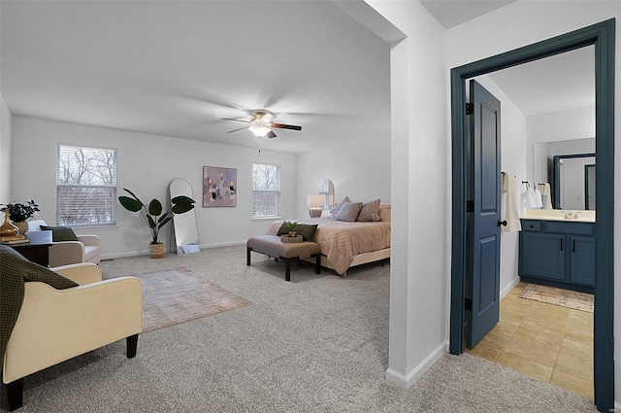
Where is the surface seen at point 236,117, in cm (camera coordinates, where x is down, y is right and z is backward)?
(-142, -118, -468)

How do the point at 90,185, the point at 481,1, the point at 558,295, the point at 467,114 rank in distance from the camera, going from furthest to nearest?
the point at 90,185, the point at 558,295, the point at 467,114, the point at 481,1

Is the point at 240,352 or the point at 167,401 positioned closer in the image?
the point at 167,401

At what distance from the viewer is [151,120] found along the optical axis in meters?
4.96

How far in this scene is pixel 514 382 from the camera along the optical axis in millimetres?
1822

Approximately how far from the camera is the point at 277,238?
463 cm

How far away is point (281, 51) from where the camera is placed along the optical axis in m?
2.66

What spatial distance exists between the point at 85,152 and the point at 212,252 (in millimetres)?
2926

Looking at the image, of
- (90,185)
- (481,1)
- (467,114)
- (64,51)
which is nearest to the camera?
(481,1)

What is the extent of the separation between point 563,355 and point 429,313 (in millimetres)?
1129

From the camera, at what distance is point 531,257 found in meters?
3.84

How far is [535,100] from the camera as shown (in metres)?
3.49

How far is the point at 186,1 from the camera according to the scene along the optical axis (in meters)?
1.97

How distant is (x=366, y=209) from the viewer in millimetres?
5402

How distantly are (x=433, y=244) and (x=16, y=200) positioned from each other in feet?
20.1

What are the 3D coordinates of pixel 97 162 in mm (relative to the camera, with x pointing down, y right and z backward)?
(-810, -3952, -5441)

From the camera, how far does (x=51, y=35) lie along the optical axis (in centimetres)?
238

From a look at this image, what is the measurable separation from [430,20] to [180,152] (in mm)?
5630

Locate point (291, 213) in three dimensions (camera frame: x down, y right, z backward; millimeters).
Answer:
(193, -537, -8328)

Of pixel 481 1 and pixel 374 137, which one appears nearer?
pixel 481 1

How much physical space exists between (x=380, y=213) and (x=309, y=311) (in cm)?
306

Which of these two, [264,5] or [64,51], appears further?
[64,51]

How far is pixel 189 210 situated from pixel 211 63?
382 centimetres
